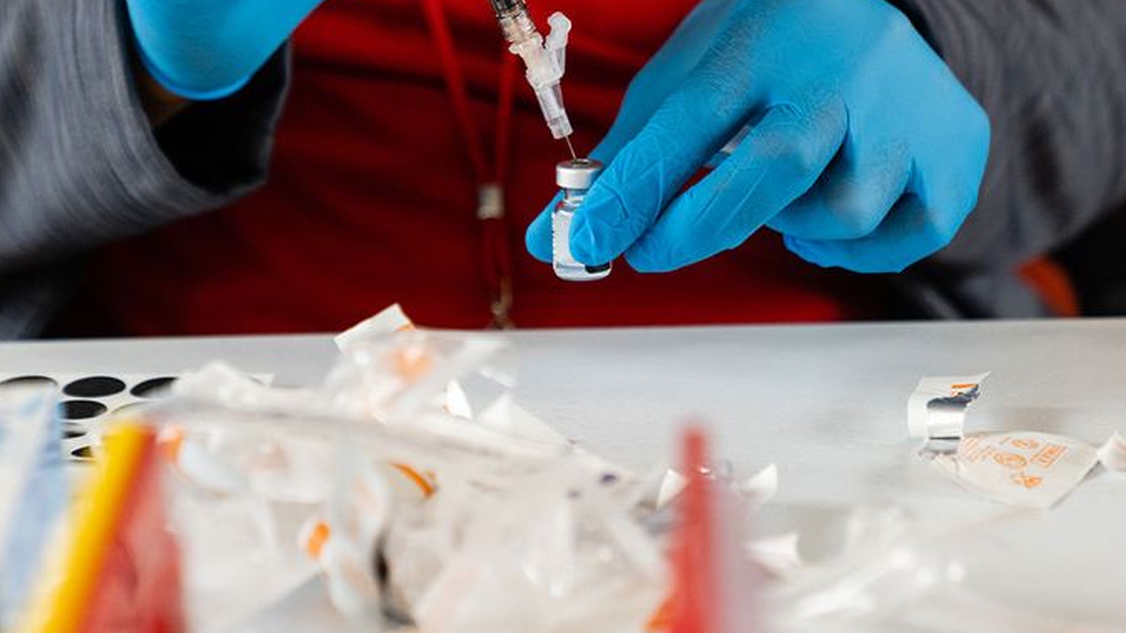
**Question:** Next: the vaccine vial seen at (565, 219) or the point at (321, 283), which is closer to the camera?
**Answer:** The vaccine vial seen at (565, 219)

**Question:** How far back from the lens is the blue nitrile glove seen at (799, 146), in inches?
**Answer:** 32.0 in

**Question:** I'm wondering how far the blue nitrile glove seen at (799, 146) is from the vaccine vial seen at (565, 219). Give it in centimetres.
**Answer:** 7.1 cm

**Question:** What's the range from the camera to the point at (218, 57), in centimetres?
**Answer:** 87.5 cm

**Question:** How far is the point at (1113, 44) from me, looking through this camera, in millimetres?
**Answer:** 986 mm

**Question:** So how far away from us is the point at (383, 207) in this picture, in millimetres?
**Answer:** 992 mm

